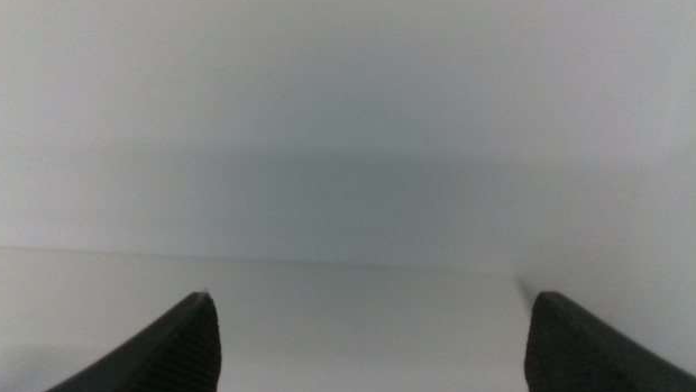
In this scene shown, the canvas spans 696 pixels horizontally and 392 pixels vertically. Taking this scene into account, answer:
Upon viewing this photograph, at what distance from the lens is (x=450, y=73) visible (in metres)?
0.613

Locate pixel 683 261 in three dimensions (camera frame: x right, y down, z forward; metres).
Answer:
(0.395, 0.077, 0.606)

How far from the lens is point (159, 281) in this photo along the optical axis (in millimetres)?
702

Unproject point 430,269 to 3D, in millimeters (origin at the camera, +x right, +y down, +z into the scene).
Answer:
(118, 105, 729)

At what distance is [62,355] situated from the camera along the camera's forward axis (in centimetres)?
56.2

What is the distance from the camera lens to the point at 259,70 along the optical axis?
62.1 cm

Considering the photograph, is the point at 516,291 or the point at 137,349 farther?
the point at 516,291

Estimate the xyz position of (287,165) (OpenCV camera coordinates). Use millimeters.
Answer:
(-80, -40, 674)

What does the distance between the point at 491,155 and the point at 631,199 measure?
7.70 inches

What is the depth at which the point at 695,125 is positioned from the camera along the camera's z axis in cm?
59.3

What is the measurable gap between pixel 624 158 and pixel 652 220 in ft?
0.297

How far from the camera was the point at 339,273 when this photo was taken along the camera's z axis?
734mm

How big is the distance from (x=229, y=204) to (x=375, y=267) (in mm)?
226

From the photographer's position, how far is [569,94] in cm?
61.9

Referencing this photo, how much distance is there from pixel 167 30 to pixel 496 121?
0.415m

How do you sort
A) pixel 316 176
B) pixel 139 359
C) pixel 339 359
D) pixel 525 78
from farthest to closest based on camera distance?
pixel 316 176, pixel 525 78, pixel 339 359, pixel 139 359

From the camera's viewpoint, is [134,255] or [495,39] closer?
[495,39]

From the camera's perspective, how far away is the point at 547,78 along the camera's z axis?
611 mm

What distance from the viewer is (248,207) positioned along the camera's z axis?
701 millimetres

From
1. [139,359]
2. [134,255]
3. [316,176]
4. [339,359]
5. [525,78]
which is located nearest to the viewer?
[139,359]

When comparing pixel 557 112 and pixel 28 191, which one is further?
pixel 28 191

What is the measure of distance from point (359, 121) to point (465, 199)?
177 mm

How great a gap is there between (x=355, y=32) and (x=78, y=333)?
1.584 ft
